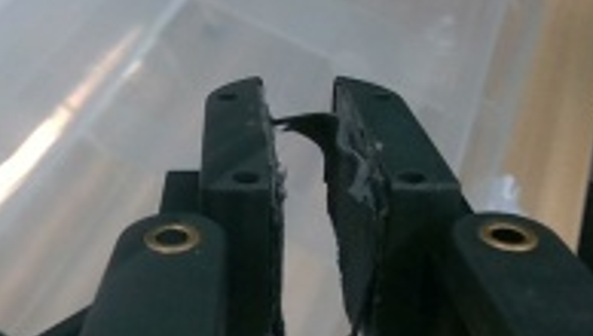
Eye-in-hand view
(1) Depth check: is the surface at (10, 245) in front of the surface at (191, 316) from the camera's point of view? Yes or no?
Solution: No
(2) Tell me: the surface at (496, 22) or the surface at (313, 300), which is nearer the camera?
Solution: the surface at (313, 300)
(3) The surface at (90, 13) — depth?
Solution: Around 38.0 cm.
(4) How far apart are the surface at (191, 316) and the surface at (10, 245) in real space, point to point?
Solution: Roughly 26.8 cm in a straight line.
(5) distance camera the surface at (13, 236)
Solution: Its depth is about 30.3 cm.
(6) How far is the surface at (65, 273) located from the surface at (90, 13)?
Solution: Roughly 16.2 cm.
(7) does the surface at (65, 273) sit further than 10 cm away from the lens
Yes or no?
Solution: Yes
